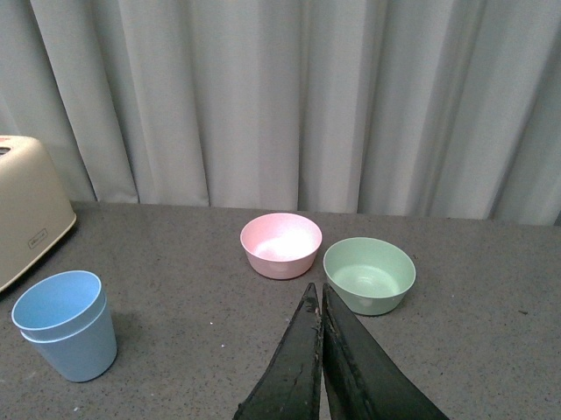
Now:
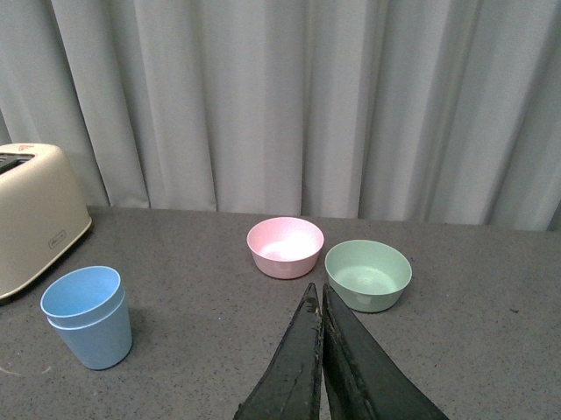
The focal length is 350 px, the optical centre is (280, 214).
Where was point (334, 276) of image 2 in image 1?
[333, 276]
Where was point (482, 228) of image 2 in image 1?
[487, 223]
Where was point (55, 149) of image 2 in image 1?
[33, 141]
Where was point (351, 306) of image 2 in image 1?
[351, 308]
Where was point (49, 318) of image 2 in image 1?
[22, 330]
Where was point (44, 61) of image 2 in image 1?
[19, 46]
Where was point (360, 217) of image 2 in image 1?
[360, 212]
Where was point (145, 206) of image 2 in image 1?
[134, 201]
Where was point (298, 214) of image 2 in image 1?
[295, 209]
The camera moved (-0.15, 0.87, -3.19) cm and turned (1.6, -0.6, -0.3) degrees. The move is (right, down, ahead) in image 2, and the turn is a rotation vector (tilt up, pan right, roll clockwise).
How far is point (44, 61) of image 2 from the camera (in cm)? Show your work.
Match in image 1: (19, 46)
Lens distortion: small
Corrected for the turn = (19, 46) rotated by (-1.6, 0.6, 0.3) degrees = (29, 58)
Parallax in x = 29 − 44 = -15 px
Pixels from centre = 29 − 280 = -251 px
Depth = (focal length × move right − pixels from centre × move ahead) ÷ parallax = (350 × (-0.15) − (-251) × (-3.19)) ÷ (-15) = (-52.5 − 800.69) ÷ (-15) = -853.19 ÷ (-15) = 56.9 cm
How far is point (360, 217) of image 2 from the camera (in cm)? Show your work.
Match in image 1: (360, 212)
Lens distortion: small
Corrected for the turn = (360, 212) rotated by (-1.6, 0.6, 0.3) degrees = (364, 222)
Parallax in y = 222 − 217 = 5 px, too small to triangulate
Depth ≈ 72.4 cm
